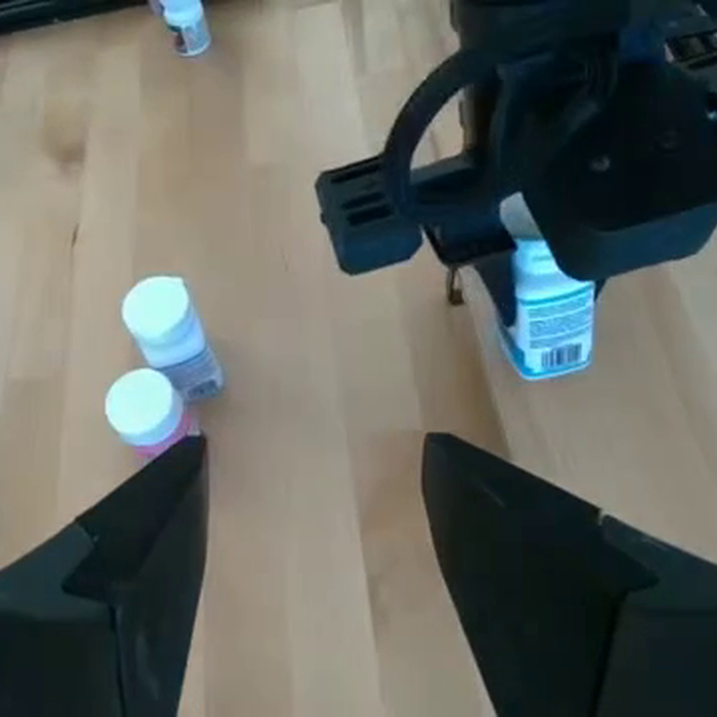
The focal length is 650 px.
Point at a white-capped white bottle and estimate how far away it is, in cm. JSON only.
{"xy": [158, 311], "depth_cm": 35.9}
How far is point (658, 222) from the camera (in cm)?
18.2
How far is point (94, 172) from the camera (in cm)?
54.3
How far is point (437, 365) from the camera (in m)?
0.398
